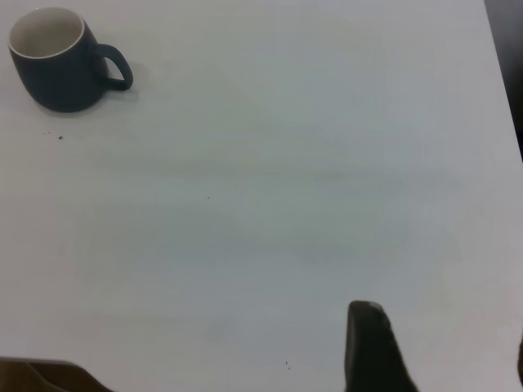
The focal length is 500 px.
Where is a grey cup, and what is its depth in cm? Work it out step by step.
Pixel: (58, 58)
Edge pixels: (21, 78), (97, 42)
Apparent size = sqrt((97 - 21)**2 + (78 - 42)**2) = 84 px
Real size ~ 9.3 cm
Distance from the camera = focal length * real size / apparent size = 500 * 9.3 / 84 = 55.4 cm
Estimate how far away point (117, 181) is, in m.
0.544
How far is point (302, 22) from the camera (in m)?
0.654
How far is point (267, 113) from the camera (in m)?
0.586
